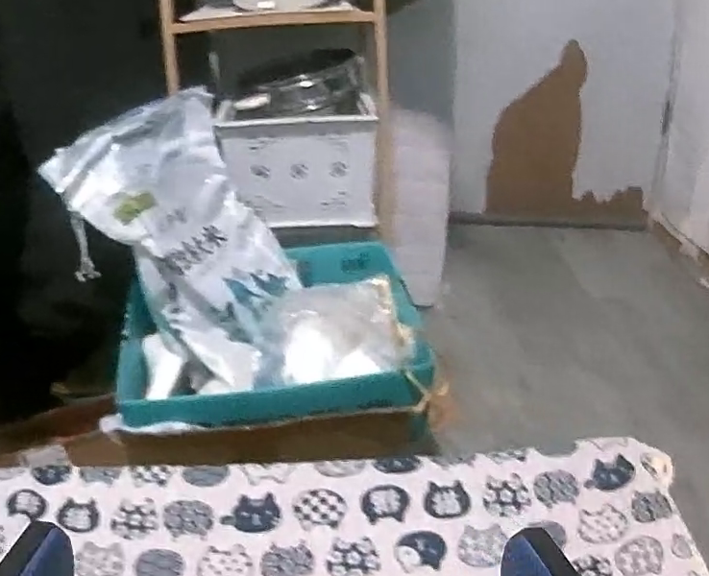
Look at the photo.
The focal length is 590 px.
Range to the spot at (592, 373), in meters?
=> approx. 1.192 meters
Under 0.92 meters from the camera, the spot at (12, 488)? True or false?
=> true
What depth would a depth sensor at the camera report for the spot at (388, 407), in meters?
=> approx. 0.638 meters
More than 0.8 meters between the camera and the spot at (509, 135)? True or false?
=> true
